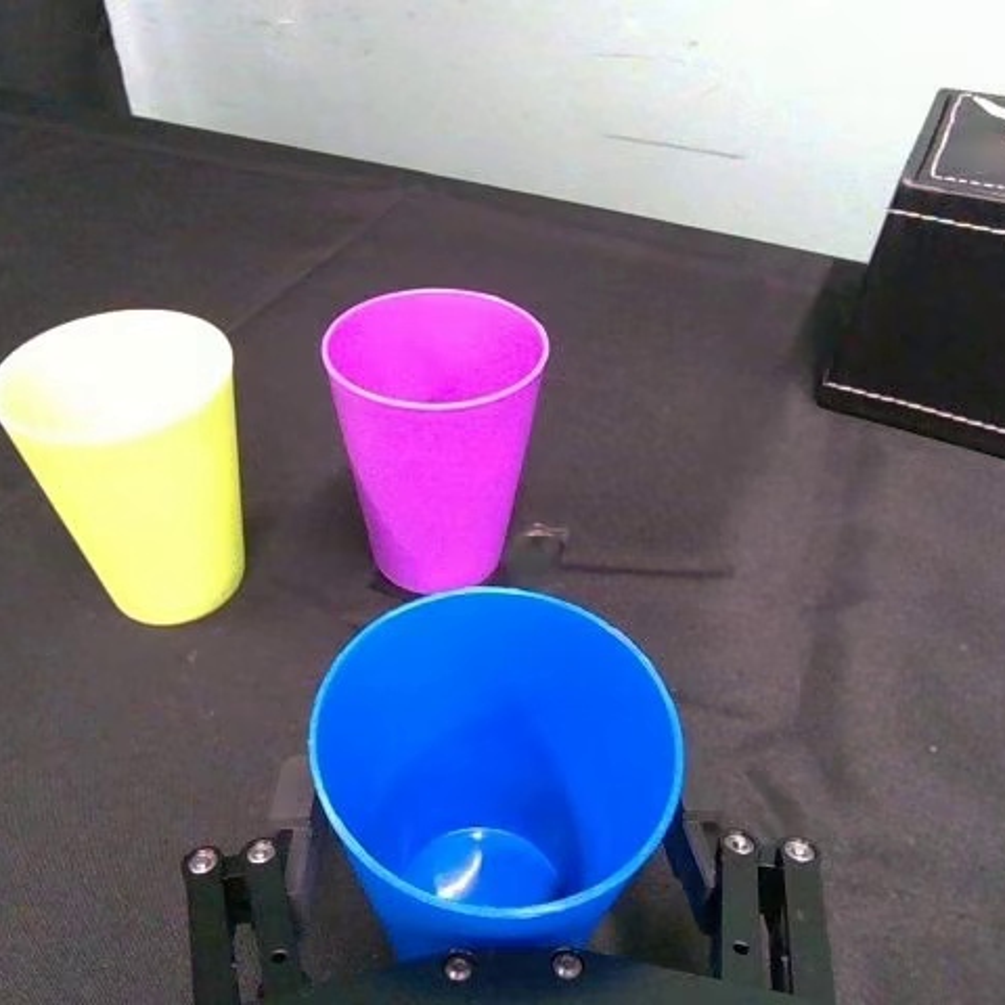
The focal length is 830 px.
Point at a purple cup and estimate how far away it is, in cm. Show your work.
Position in the image: (434, 367)
Edges: (419, 290), (492, 569)
Size in pixels = √((492 − 419)² + (569 − 290)²) = 288 px
Real size ≈ 9.2 cm
Distance = focal length × real size / size in pixels = 830 × 9.2 / 288 = 26.5 cm
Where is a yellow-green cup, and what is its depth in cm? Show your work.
Position in the image: (118, 407)
Edges: (74, 321), (240, 580)
Size in pixels = √((240 − 74)² + (580 − 321)²) = 308 px
Real size ≈ 9.3 cm
Distance = focal length × real size / size in pixels = 830 × 9.3 / 308 = 25.1 cm
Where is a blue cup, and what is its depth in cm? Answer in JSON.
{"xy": [499, 733], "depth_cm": 18.0}
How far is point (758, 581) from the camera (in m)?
0.278
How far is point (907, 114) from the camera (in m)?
0.608
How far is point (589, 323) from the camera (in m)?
0.399
